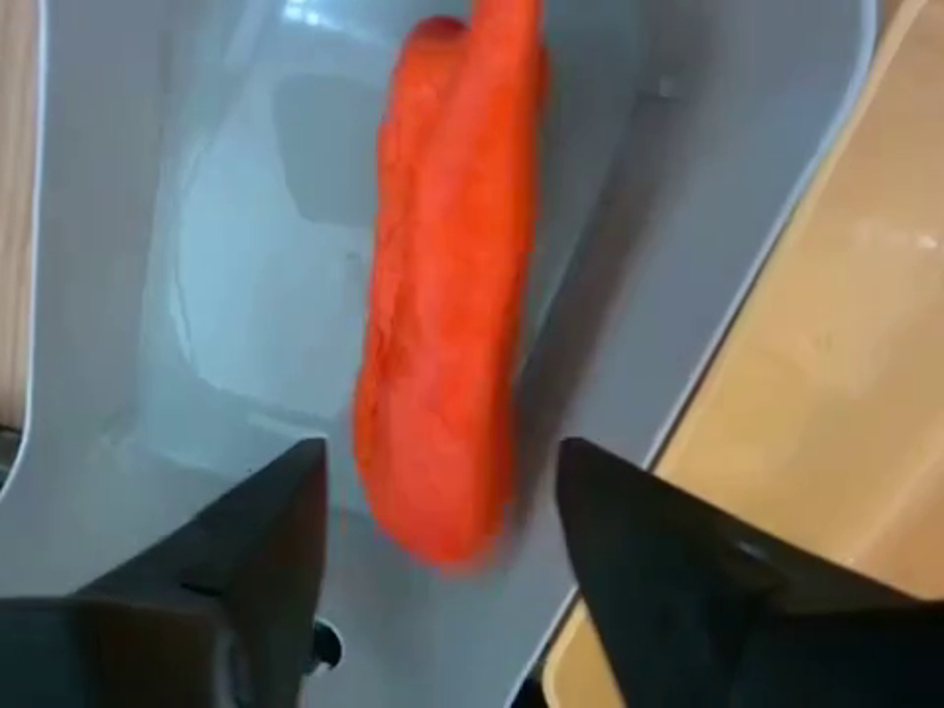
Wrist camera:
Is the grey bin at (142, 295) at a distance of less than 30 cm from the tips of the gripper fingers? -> Yep.
